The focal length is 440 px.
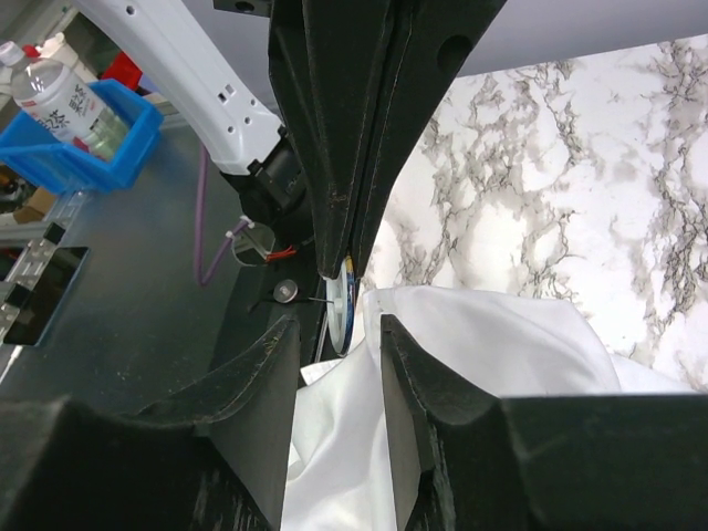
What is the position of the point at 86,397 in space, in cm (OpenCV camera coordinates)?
(-32.9, 15.8, 52.3)

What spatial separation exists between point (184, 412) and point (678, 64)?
63.5 centimetres

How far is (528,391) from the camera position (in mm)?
302

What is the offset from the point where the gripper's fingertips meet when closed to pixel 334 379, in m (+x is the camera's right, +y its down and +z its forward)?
(-0.008, 0.053, 0.132)

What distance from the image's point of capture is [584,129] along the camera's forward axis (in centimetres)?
48.9

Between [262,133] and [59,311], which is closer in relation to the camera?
[262,133]

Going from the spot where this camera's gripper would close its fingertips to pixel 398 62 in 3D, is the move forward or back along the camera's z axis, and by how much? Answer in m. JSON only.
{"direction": "back", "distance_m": 0.047}

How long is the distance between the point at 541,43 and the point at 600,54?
0.075 meters

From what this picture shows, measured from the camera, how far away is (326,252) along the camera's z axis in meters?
0.139

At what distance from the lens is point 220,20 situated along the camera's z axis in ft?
2.083

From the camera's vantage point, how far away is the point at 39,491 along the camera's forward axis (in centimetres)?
3.4

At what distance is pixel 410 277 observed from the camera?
1.527 feet

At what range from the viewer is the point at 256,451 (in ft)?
0.283

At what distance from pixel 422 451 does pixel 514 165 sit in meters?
0.491

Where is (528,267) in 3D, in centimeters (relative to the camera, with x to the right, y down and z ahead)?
(16.9, -0.1, 42.7)

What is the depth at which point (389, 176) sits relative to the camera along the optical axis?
4.88 inches

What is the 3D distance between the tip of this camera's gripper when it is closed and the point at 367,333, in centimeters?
13.3

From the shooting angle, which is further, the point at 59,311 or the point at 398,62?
the point at 59,311

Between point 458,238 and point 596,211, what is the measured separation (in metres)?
0.138

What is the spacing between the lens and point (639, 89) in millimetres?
494

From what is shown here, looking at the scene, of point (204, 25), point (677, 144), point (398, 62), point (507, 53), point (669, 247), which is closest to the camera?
point (398, 62)

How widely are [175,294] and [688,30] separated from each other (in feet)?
2.378

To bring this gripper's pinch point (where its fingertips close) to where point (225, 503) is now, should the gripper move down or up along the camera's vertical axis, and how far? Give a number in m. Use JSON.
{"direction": "down", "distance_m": 0.017}

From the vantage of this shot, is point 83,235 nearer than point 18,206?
Yes

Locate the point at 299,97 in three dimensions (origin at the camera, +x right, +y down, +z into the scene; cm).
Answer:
(-1.8, -5.4, 13.9)

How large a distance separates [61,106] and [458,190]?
57.5 centimetres

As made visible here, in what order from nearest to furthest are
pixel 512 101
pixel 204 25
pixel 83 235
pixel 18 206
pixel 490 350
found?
1. pixel 490 350
2. pixel 512 101
3. pixel 204 25
4. pixel 83 235
5. pixel 18 206
